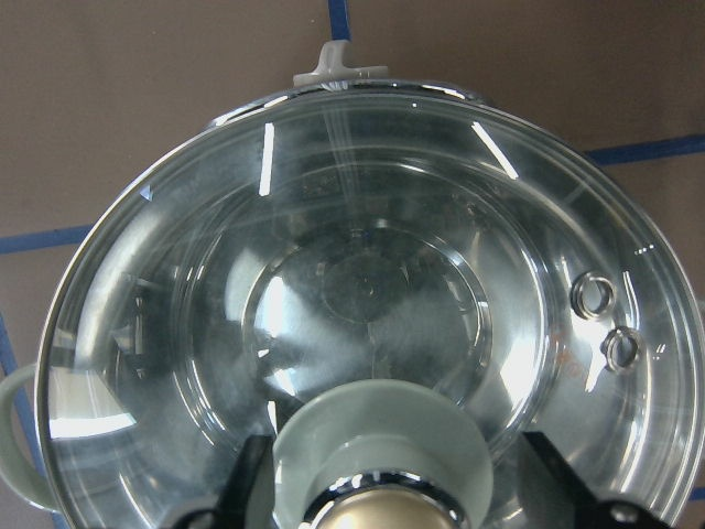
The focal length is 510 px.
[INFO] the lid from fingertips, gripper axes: left: 0.6 inches, up: 2.6 inches, forward: 3.9 inches
